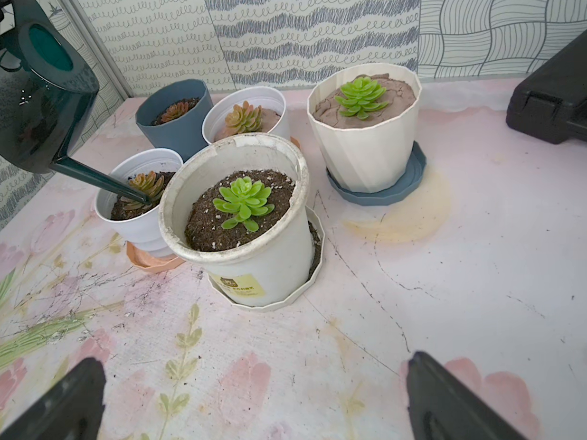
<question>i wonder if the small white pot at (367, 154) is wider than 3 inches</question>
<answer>Yes</answer>
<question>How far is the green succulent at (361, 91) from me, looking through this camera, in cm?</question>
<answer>Around 39.8 centimetres</answer>
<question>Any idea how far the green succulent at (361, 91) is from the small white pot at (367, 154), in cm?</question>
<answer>Around 7.6 centimetres</answer>
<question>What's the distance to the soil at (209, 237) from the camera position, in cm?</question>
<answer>Around 34.8 centimetres</answer>
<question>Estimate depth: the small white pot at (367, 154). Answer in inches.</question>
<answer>Around 15.1 inches</answer>
